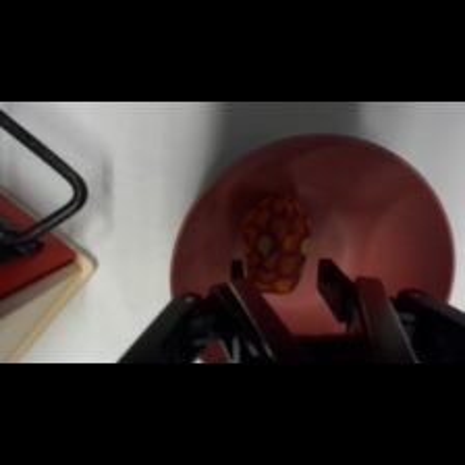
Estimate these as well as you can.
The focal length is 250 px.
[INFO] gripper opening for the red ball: 3.9 cm.
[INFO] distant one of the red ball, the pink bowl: The pink bowl.
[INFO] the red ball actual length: 6.2 cm.
